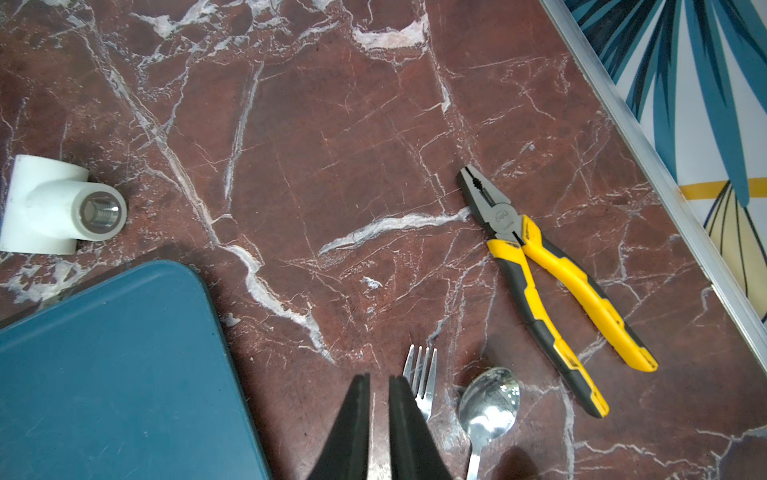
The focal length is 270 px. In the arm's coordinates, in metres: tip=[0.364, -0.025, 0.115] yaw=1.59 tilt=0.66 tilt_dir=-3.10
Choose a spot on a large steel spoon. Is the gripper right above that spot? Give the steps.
Large steel spoon: at (488, 407)
Where the gripper would land: (381, 341)
Error right in the image ≈ 0.068 m
Error up in the image ≈ -0.034 m
Image right, in the arm's axes = (cos(yaw), sin(yaw)) = (cos(1.59), sin(1.59)) = (-0.019, 1.000)
Image up, in the arm's axes = (-sin(yaw), cos(yaw)) = (-1.000, -0.019)
Move = error right * image right + error up * image up = 0.068 * (-0.019, 1.000) + (-0.034) * (-1.000, -0.019) = (0.033, 0.069) m
Target = tip + move = (0.364, -0.025) + (0.033, 0.069) = (0.397, 0.044) m
Distance to move = sqrt(0.033^2 + 0.069^2) = 0.076 m
Lined up (within 0.02 m)? 0.076 >= 0.02, so no
